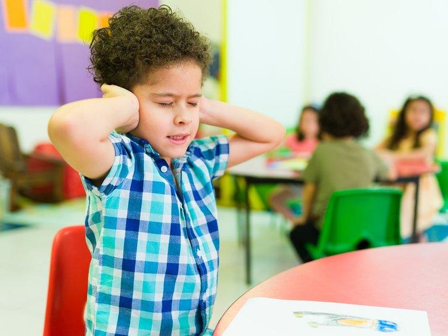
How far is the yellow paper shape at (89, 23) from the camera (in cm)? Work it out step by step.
Edges: (88, 8), (86, 42)
Real span ≈ 32.6 cm
Span in the image = √((88 - 86)² + (42 - 8)²) = 34 px
Focal length ≈ 510 px
Depth = focal length × real span / span in the image = 510 × 32.6 / 34 = 489.0 cm
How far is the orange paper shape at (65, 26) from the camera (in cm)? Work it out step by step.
Edges: (65, 5), (67, 42)
Real span ≈ 35.3 cm
Span in the image = √((67 - 65)² + (42 - 5)²) = 37 px
Depth = focal length × real span / span in the image = 510 × 35.3 / 37 = 486.6 cm
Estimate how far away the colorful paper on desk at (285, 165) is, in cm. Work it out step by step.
Edges: (268, 163), (307, 165)
Real span ≈ 21.7 cm
Span in the image = √((307 - 268)² + (165 - 163)²) = 39 px
Depth = focal length × real span / span in the image = 510 × 21.7 / 39 = 283.8 cm
